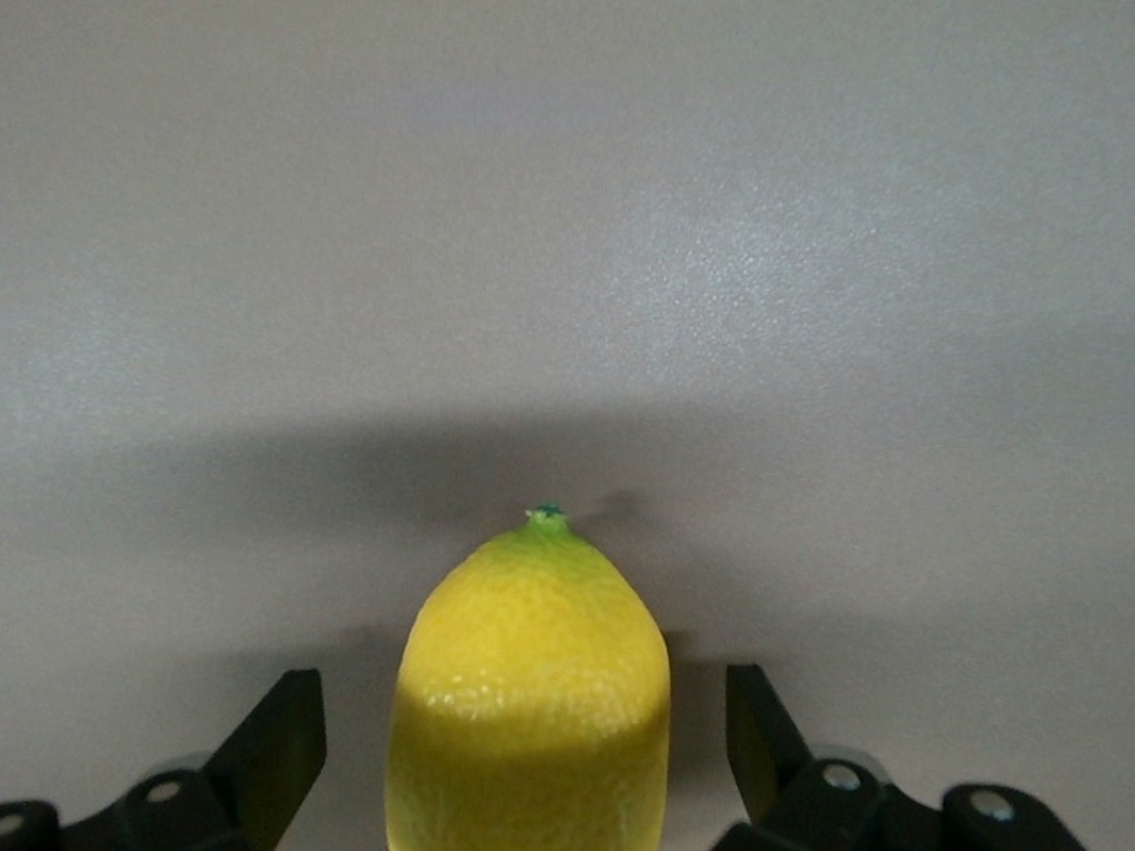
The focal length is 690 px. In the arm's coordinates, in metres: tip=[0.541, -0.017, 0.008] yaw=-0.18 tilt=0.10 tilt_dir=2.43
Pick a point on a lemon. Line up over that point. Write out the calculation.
Lemon: pixel (529, 722)
Going straight down, the gripper lands at: (526, 678)
Error right in the picture ≈ 0.006 m
Error up in the picture ≈ 0.010 m, ignoring height (the point only appears below the landing spot because of the viewpoint)
Picture right, in the arm's axes = (cos(yaw), sin(yaw)) = (cos(-0.18), sin(-0.18)) = (0.984, -0.179)
Picture up, in the arm's axes = (-sin(yaw), cos(yaw)) = (0.179, 0.984)
Move = error right × picture right + error up × picture up = 0.006 × (0.984, -0.179) + 0.010 × (0.179, 0.984) = (0.008, 0.009) m
New position = tip + move = (0.541, -0.017) + (0.008, 0.009) = (0.549, -0.008) m
Length of the move = √(0.008² + 0.009²) = 0.012 m
Lined up before the move (within 0.02 m)? 0.012 < 0.02, so yes
